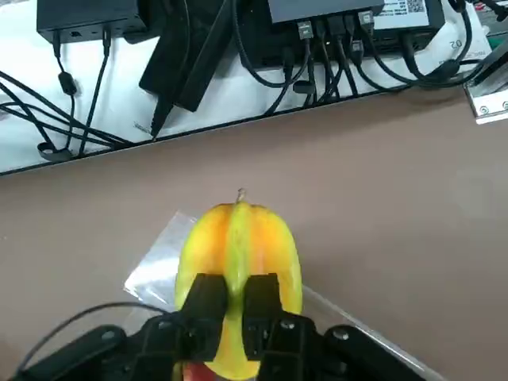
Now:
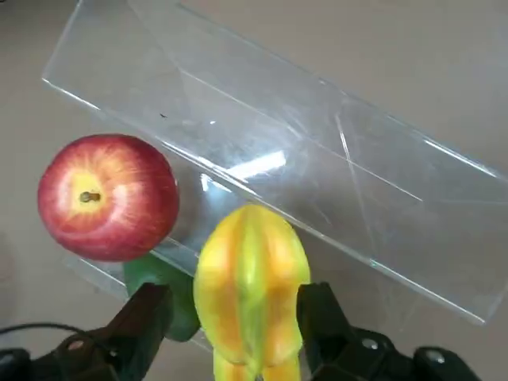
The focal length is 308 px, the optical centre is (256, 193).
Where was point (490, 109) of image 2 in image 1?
[470, 287]
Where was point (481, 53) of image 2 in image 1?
[459, 239]
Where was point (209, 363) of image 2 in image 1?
out of view
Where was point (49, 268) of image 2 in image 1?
out of view
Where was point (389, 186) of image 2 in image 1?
[387, 350]
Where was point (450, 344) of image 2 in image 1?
out of view
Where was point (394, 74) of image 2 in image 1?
[390, 250]
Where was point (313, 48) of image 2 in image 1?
[323, 222]
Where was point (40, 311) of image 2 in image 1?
out of view
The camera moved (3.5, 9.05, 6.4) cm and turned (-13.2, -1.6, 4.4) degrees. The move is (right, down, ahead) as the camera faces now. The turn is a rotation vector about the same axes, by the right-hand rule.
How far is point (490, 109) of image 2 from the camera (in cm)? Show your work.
Match in image 1: (470, 287)
Lens distortion: small
With the camera's turn undone = (470, 287) rotated by (13.2, 1.6, -4.4) degrees = (479, 198)
Parallax in y = 198 - 109 = 89 px
Pixels from centre = 198 - 193 = 5 px
Depth = (focal length × move down - pixels from centre × move ahead) / parallax = (308 × 9.05 - 5 × 6.4) / 89 = (2787.4 - 32) / 89 = 2755.4 / 89 = 31.0 cm
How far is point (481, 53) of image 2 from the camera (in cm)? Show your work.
Match in image 1: (459, 239)
Lens distortion: small
With the camera's turn undone = (459, 239) rotated by (13.2, 1.6, -4.4) degrees = (471, 152)
Parallax in y = 152 - 53 = 99 px
Pixels from centre = 152 - 193 = -41 px
Depth = (focal length × move down - pixels from centre × move ahead) / parallax = (308 × 9.05 - (-41) × 6.4) / 99 = (2787.4 - (-262.4)) / 99 = 3049.8 / 99 = 30.8 cm
